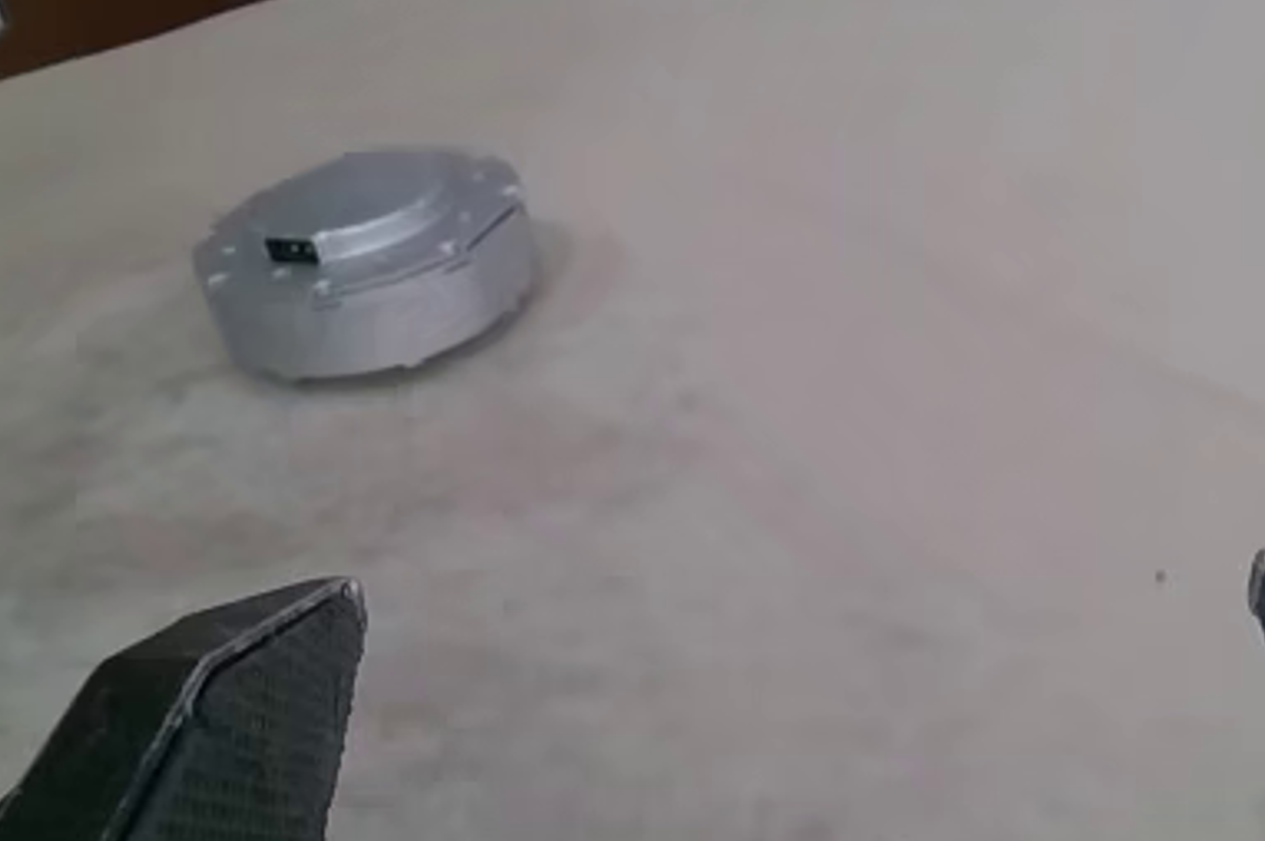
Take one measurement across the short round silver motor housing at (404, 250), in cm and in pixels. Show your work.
Actual span ≈ 9.1 cm
Edges: (215, 326), (526, 202)
Span in the image = √((526 − 215)² + (326 − 202)²) = 335 px
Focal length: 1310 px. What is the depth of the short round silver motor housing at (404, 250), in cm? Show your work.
Depth = focal length × actual span ÷ span in the image = 1310 × 9.1 ÷ 335 = 35.6 cm
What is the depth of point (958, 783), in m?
0.218
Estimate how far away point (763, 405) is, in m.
0.320
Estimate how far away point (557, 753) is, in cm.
23.8
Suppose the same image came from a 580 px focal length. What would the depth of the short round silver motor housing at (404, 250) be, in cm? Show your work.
Depth = focal length × actual span ÷ span in the image = 580 × 9.1 ÷ 335 = 15.8 cm
